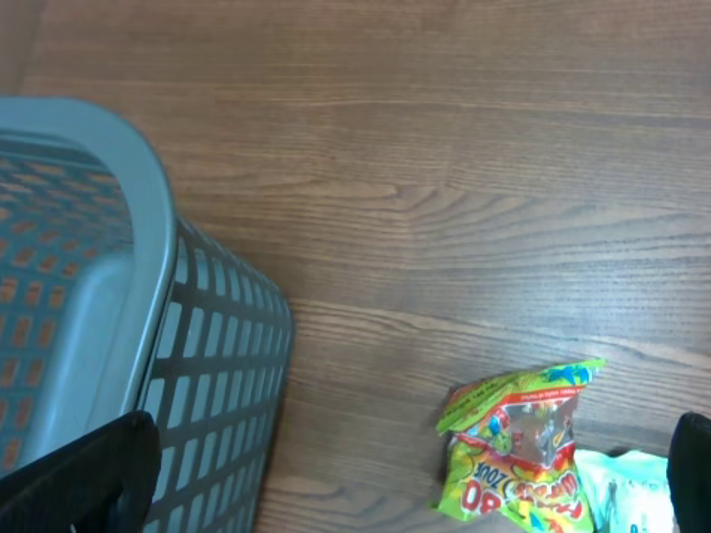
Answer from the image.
### Please give the three-axis offset from the jaws to the dried mushroom bag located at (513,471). Measure in cm. Roughly is fine.
right by 8, down by 24 and forward by 20

